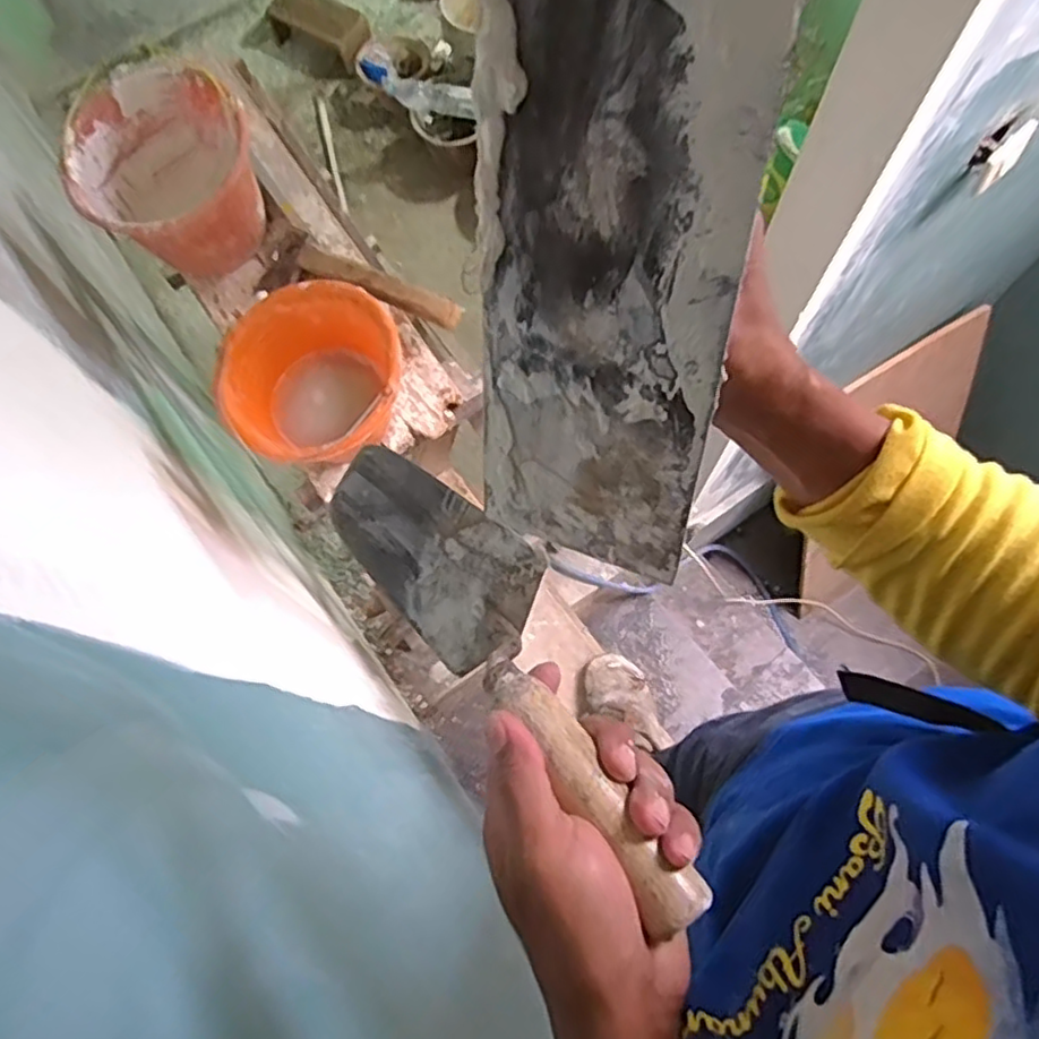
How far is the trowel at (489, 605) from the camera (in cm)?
38.7
